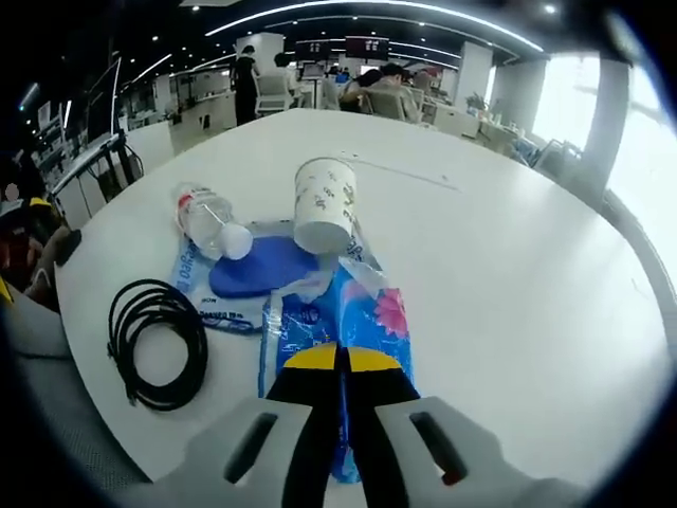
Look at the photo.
Operator: Drawing a vertical divider line midway between the paper cup and the bottle at x=205, y=221, which side of it is the paper cup on, right or left?
1: right 2: left
Robot: 1
Operator: If this photo were mirrored by mistake, on which side of the bottle at x=205, y=221 would the paper cup appear, left or right?
1: left 2: right
Robot: 1
